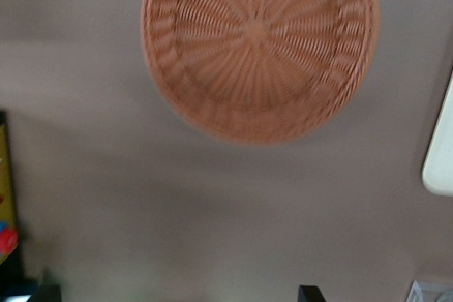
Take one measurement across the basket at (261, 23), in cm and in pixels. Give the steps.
Real span ≈ 29.1 cm
Opposite edges: (141, 26), (378, 26)
Apparent span = 378 - 141 = 237 px
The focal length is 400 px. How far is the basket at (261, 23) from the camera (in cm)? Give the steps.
Distance = focal length × real span / apparent span = 400 × 29.1 / 237 = 49.1 cm
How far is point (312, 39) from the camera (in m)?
0.539
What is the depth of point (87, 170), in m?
0.661
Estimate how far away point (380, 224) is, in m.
0.643
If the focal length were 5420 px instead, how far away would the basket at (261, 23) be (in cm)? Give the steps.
Distance = focal length × real span / apparent span = 5420 × 29.1 / 237 = 665.5 cm
